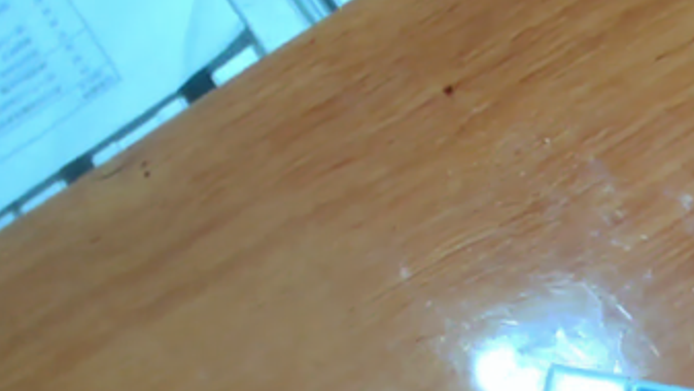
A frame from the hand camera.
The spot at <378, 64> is 0.0in above the table.
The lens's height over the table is 10.2in.
